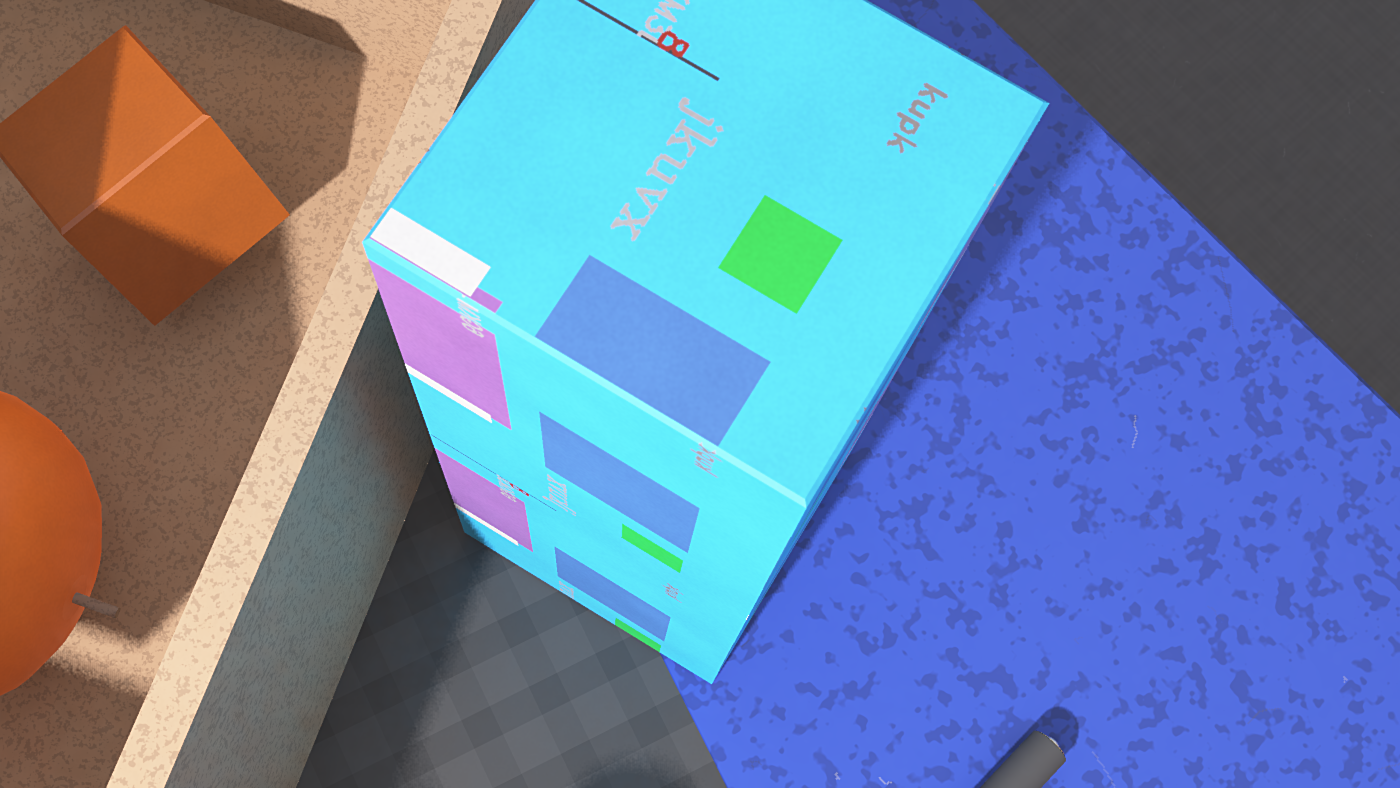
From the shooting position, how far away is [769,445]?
239 millimetres

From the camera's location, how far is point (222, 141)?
15.95 inches

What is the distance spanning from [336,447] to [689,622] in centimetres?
8.4

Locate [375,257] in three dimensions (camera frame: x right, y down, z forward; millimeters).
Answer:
(-46, -19, 248)

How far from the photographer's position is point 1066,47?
143.0 cm

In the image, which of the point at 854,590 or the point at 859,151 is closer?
the point at 859,151

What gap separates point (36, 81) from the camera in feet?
1.515

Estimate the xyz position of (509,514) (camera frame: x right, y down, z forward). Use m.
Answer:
(-0.041, 0.026, 0.376)

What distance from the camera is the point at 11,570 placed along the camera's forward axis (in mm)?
365

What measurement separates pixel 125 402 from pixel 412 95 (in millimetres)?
146

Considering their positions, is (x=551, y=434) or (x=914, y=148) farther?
(x=551, y=434)

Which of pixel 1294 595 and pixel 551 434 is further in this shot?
pixel 1294 595

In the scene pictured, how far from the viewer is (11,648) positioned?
37.3cm

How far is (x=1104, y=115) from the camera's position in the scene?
1415 mm

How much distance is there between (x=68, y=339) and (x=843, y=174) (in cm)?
26.4

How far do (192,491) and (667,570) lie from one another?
0.157m

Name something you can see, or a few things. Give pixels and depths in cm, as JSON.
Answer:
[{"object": "box", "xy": [681, 283], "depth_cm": 24.5}]

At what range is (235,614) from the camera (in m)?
0.310
